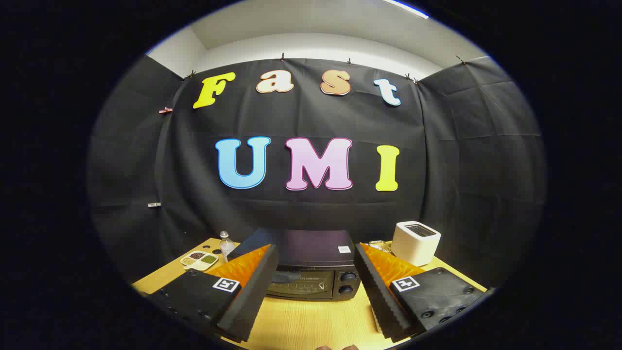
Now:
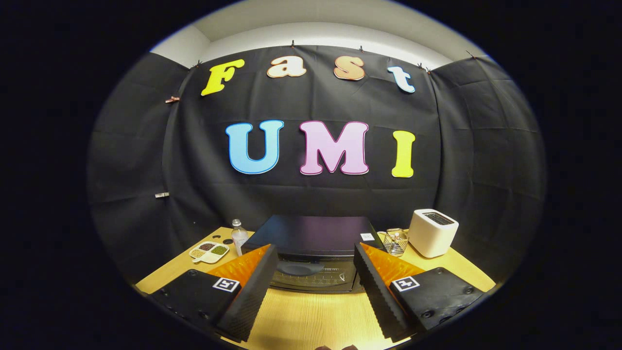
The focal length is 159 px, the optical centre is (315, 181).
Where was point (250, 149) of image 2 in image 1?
[238, 164]
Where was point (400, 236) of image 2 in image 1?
[382, 247]
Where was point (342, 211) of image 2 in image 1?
[327, 224]
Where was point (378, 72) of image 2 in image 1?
[364, 86]
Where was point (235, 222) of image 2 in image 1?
[223, 234]
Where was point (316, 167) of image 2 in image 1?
[301, 183]
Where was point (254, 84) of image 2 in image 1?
[243, 99]
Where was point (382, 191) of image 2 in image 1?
[366, 205]
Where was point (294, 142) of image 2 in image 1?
[280, 159]
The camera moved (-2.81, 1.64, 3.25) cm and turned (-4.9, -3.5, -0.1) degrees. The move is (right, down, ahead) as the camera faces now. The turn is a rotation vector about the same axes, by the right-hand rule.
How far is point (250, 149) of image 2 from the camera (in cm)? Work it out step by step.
In image 1: (238, 164)
Lens distortion: too large to triangulate
Depth ≈ 76.2 cm
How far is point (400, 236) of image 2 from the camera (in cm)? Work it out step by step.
In image 1: (382, 247)
Lens distortion: too large to triangulate
Depth ≈ 50.7 cm
